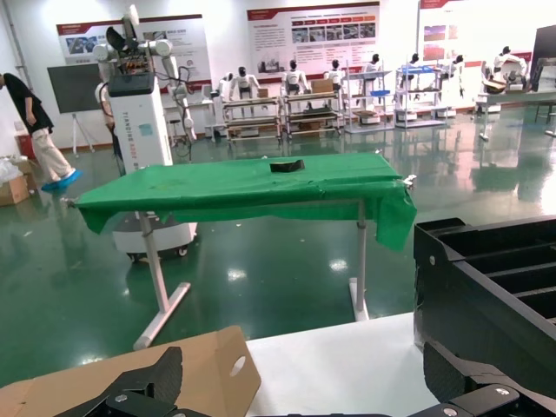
Any green-covered table in view?
Answer:
Yep.
